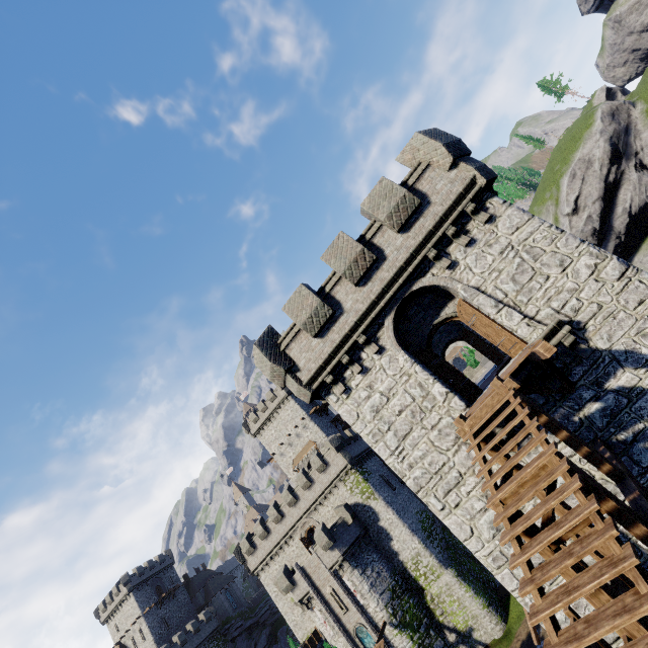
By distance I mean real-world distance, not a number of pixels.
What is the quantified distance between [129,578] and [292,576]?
163 feet

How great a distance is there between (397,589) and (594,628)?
37515 mm

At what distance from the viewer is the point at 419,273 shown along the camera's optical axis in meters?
12.0

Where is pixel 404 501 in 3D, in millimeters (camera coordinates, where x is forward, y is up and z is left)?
(39469, -21646, -9806)

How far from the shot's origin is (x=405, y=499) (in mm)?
40125

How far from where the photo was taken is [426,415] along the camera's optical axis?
11.2m

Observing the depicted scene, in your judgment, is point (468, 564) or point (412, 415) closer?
point (412, 415)

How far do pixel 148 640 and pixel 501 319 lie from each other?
85.3 metres

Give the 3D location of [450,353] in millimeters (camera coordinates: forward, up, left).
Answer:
(76125, -7018, -29617)

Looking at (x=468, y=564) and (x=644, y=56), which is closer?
(x=468, y=564)

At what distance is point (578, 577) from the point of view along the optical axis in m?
4.49

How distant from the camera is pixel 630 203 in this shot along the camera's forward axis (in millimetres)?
53562

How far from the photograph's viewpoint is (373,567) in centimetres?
3397

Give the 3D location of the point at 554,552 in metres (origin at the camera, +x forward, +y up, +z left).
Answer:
(5.81, -4.10, -4.13)

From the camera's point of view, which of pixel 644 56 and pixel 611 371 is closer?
pixel 611 371

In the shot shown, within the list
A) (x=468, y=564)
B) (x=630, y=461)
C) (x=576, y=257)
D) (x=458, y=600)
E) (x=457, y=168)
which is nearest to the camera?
(x=630, y=461)

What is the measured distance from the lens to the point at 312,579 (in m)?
35.1

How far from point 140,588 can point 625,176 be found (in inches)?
4572

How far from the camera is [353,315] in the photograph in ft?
40.5

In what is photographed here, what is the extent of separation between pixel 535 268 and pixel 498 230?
1778 millimetres

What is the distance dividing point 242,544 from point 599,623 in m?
47.4

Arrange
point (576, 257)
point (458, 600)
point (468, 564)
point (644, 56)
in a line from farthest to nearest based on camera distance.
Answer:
point (644, 56) → point (468, 564) → point (458, 600) → point (576, 257)

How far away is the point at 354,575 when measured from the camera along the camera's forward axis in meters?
33.4
